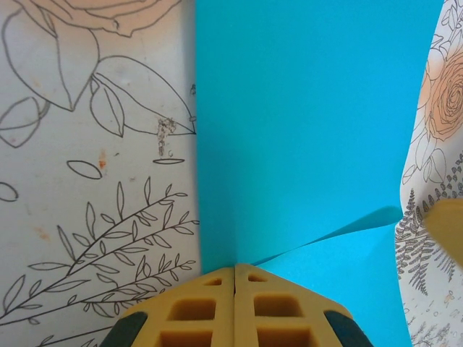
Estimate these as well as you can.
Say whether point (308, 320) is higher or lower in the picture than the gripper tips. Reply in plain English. In the picture, point (308, 320) appears lower than the gripper tips.
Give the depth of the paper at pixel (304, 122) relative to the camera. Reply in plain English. Looking through the camera, the paper at pixel (304, 122) is about 8.8 cm away.
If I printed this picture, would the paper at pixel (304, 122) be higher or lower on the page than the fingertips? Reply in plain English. The paper at pixel (304, 122) is higher in the picture.
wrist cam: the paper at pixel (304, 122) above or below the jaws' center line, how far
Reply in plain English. Relative to where the jaws point in the wrist view, the paper at pixel (304, 122) is 4.8 cm up.
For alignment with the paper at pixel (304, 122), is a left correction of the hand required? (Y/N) N
